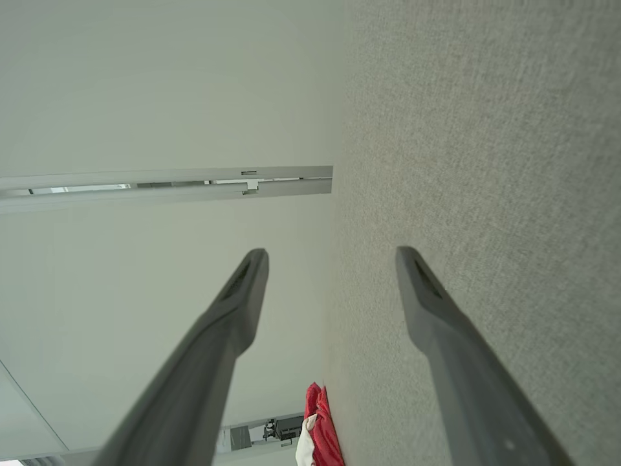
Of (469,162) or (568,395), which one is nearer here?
(568,395)

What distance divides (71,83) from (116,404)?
103.7cm

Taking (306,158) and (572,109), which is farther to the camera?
(306,158)

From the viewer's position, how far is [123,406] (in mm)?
1109

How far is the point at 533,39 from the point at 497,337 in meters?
0.123

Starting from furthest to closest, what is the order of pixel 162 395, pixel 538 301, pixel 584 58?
1. pixel 538 301
2. pixel 584 58
3. pixel 162 395

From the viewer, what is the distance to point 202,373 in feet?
0.220

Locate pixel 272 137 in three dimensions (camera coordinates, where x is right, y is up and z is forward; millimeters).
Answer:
(-86, 216, 730)

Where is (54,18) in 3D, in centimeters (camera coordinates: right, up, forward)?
(-45.5, 38.0, 55.3)

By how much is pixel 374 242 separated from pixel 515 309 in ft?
0.468

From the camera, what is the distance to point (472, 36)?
139 millimetres

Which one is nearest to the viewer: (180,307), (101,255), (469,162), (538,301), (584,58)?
(584,58)

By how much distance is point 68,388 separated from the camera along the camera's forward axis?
103.0cm

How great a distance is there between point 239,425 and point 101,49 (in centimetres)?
133.9

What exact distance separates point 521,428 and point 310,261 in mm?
886

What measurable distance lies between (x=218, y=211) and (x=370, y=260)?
1.976ft

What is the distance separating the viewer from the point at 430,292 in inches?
3.39

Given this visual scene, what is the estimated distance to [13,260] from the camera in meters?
0.773

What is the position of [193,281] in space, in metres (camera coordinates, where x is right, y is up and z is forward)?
(-0.325, -0.135, 0.897)

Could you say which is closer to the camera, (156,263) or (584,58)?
(584,58)

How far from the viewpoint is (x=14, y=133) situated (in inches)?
25.10

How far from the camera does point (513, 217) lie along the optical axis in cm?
12.7

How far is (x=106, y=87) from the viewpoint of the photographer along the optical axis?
24.63 inches
